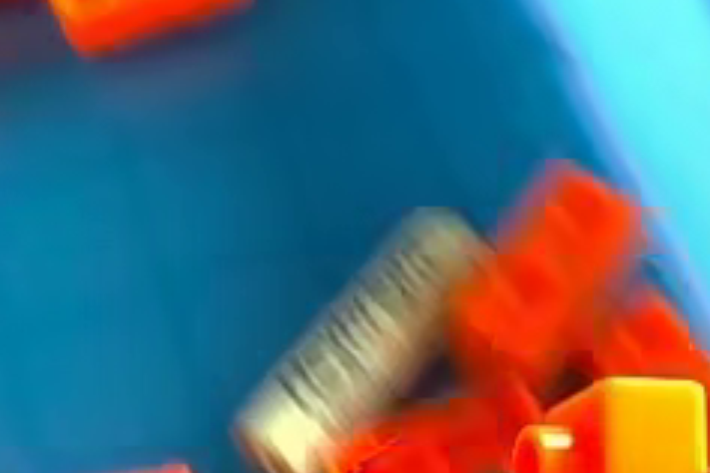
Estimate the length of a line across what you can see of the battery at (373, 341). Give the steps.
Real size ≈ 4.8 cm
Edges: (264, 468), (472, 228)
Size in pixels = √((472 - 264)² + (468 - 228)²) = 318 px
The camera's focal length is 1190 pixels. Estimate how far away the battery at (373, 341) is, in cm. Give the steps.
Depth = focal length · real size / size in pixels = 1190 · 4.8 / 318 = 18.0 cm
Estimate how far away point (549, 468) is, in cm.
9.9
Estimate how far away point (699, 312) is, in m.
0.185
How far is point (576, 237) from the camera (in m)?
0.173
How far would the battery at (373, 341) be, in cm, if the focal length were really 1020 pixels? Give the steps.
Depth = focal length · real size / size in pixels = 1020 · 4.8 / 318 = 15.4 cm
